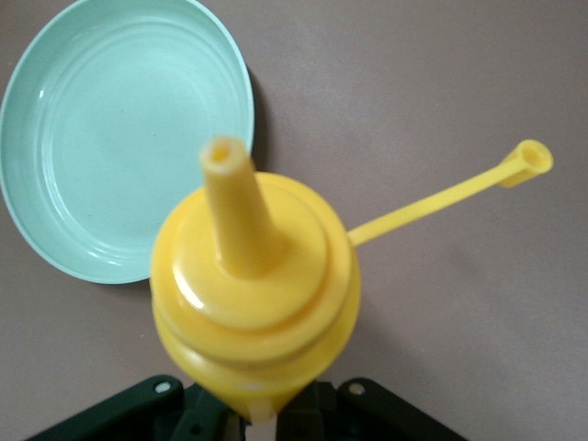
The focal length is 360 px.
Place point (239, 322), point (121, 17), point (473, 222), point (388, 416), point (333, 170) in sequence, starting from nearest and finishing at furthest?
point (239, 322)
point (388, 416)
point (473, 222)
point (333, 170)
point (121, 17)

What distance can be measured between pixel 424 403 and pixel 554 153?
0.518ft

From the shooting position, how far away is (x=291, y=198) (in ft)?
0.262

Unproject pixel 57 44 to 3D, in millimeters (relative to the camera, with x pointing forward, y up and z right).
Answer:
(256, 129, -174)

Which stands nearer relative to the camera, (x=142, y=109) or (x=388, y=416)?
(x=388, y=416)

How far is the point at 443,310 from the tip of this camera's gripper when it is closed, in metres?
0.103

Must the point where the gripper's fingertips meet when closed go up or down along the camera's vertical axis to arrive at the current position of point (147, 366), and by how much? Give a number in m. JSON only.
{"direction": "down", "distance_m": 0.041}

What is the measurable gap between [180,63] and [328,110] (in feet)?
0.366

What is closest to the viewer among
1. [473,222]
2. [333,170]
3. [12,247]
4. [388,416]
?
[388,416]

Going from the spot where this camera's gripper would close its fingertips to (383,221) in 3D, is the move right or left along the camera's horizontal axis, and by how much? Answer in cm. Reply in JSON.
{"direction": "right", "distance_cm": 5.4}

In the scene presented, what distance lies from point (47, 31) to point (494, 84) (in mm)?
300

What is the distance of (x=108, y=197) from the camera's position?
10.07 inches

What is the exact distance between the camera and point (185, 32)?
0.796 ft

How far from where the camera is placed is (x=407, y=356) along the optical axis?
0.206 metres

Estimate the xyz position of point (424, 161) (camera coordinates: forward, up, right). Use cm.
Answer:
(21.0, 3.6, 7.5)

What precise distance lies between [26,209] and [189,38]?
16.9 centimetres

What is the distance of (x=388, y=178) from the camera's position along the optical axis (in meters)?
0.214

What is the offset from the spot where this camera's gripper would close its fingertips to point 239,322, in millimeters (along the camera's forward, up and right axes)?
(-96, 41, 0)

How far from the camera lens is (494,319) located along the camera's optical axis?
196 mm

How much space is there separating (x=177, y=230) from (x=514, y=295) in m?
0.191

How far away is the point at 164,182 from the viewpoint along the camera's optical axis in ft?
0.807

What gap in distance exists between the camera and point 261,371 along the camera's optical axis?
74mm

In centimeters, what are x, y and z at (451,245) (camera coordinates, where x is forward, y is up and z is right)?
(20.4, -1.4, 8.9)

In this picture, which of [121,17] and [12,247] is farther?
[12,247]

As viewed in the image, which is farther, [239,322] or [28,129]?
[28,129]

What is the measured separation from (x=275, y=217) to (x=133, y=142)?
21.8cm

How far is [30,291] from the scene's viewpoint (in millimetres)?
276
